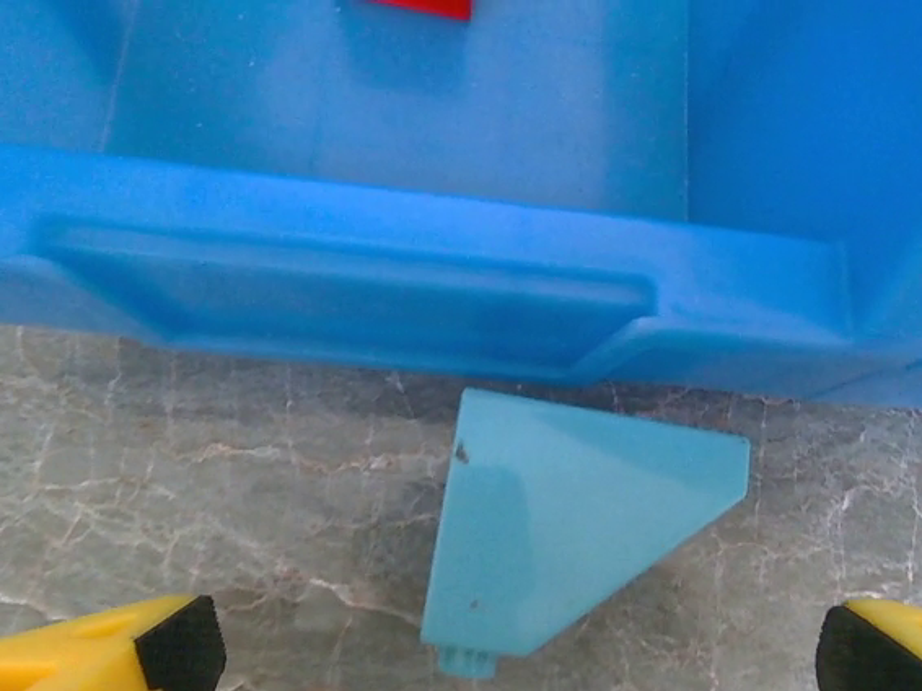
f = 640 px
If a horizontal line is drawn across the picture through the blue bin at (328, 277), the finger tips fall below it.
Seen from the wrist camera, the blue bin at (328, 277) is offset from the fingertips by 25 mm left.
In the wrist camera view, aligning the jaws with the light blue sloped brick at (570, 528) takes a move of 7 mm right and 11 mm up.
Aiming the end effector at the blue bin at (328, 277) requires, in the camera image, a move up.
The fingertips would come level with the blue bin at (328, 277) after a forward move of 10 mm.
